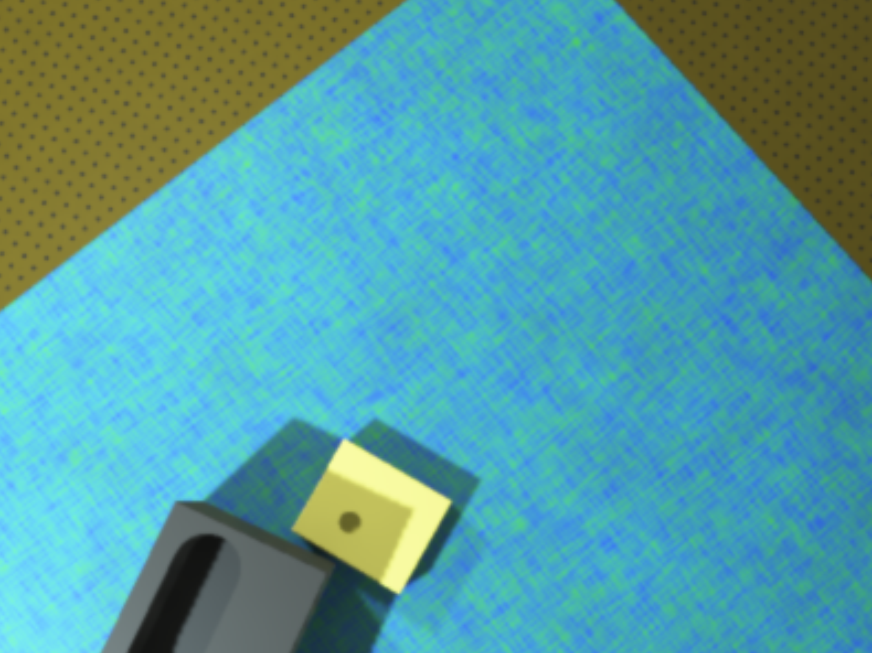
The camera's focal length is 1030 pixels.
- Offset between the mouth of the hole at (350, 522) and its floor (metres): 0.008 m
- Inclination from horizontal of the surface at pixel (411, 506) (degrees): 0°
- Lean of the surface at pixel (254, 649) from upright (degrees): 90°
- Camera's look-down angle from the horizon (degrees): 80°
